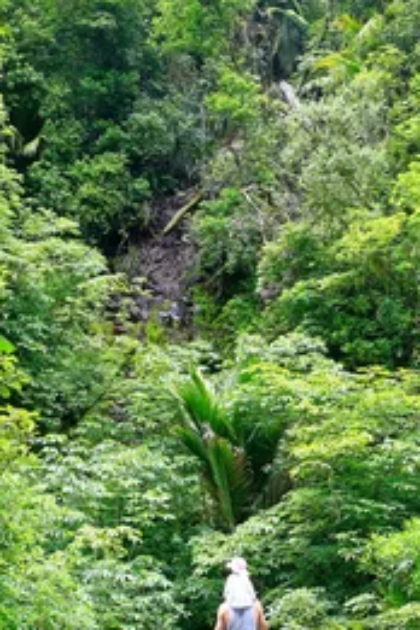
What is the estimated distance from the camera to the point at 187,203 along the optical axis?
25736mm

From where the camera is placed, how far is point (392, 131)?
19.7 m

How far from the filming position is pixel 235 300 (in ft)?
72.3

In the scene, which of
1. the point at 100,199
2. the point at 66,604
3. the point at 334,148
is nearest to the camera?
the point at 66,604

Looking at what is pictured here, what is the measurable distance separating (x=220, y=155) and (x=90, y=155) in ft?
11.8

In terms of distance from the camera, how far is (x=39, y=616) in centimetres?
656

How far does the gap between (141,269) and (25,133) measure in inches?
183

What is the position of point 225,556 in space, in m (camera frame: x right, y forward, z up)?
(0.23, 14.28, -3.55)

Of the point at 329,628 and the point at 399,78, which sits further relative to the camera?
the point at 399,78

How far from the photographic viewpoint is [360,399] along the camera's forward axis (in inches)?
527

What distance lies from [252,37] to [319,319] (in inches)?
511

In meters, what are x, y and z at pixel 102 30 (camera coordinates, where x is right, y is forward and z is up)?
(-2.78, 25.97, 7.40)

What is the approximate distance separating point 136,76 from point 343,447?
53.5ft

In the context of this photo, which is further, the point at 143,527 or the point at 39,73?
the point at 39,73

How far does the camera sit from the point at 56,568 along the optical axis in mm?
7129

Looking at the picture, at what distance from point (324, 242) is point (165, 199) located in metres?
8.76

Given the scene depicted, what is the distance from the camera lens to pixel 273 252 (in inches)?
780

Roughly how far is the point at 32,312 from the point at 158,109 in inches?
366

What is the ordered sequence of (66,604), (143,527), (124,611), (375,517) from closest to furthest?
(66,604) → (124,611) → (375,517) → (143,527)

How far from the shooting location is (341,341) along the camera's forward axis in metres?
18.0

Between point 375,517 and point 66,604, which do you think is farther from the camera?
point 375,517

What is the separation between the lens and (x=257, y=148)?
23676mm

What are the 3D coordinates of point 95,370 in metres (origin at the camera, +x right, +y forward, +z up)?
(-2.21, 19.06, -1.08)
